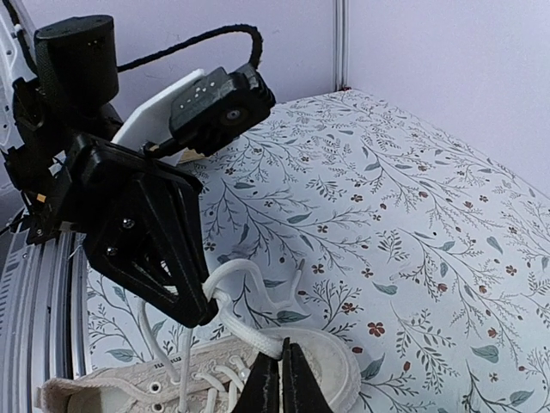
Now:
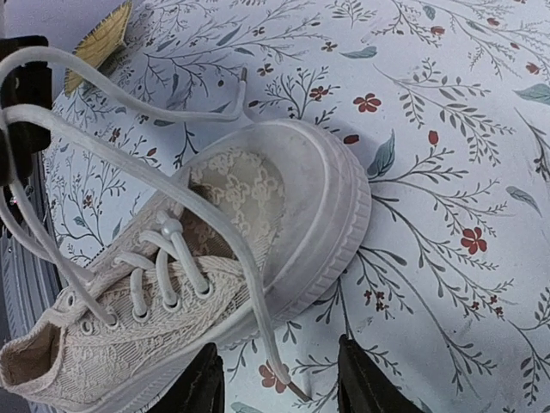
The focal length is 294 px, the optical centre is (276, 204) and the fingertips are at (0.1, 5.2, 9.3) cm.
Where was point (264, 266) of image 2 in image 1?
out of view
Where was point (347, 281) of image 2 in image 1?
out of view
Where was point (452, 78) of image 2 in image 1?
[435, 329]
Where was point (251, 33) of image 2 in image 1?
[316, 226]
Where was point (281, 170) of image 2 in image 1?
[322, 370]
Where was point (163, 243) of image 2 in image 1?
[237, 380]
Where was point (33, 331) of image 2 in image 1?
[91, 384]
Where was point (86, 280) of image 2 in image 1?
[173, 379]
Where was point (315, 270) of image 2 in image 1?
out of view
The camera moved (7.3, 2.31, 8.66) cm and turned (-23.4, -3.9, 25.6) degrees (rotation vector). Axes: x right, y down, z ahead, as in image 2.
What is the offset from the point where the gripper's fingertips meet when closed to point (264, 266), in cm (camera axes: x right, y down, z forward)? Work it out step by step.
Match in image 1: out of view, so can't triangulate
Depth ≈ 11.0 cm
Right of the camera = (x - centre x) * depth / focal length = (264 - 276) * 11.0 / 294 = -0.4 cm
Down from the camera = (y - centre y) * depth / focal length = (266 - 204) * 11.0 / 294 = 2.3 cm
Offset = (right, down, depth) - fingertips = (-0.4, 2.3, 11.0) - (0.1, 5.2, 9.3) = (-0.5, -2.9, 1.7) cm
Would the fingertips close on that exact spot? no
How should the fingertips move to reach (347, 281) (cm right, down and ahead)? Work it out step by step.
Match in image 1: out of view, so can't triangulate
Depth ≈ 14.1 cm
Right of the camera ≈ 3.6 cm
Down from the camera ≈ 3.9 cm
Offset = (right, down, depth) - fingertips = (3.6, 3.9, 14.1) - (0.1, 5.2, 9.3) = (3.5, -1.3, 4.8) cm
Would the fingertips close on that exact spot? no
